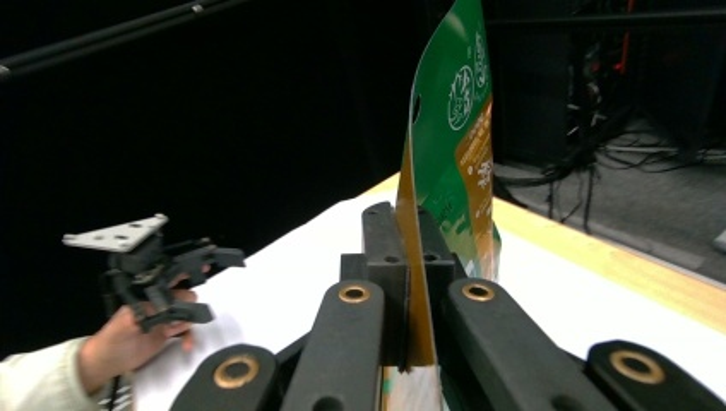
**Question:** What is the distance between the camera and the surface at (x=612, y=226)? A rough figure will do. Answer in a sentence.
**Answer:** It's roughly 5 ft from the lens.

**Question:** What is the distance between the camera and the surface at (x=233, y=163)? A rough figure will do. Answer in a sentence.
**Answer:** It's roughly 4 ft from the lens.

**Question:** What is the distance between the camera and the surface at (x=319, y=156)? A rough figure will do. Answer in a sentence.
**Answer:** It's roughly 5 ft from the lens.

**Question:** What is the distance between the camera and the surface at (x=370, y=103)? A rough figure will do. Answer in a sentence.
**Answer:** It's roughly 5 ft from the lens.

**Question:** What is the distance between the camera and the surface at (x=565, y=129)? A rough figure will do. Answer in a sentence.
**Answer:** It's roughly 5 ft from the lens.

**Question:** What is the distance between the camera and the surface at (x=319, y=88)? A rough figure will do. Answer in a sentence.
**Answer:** It's roughly 4 ft from the lens.

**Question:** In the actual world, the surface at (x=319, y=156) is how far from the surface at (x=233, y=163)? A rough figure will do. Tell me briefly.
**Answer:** Close to 1 ft.

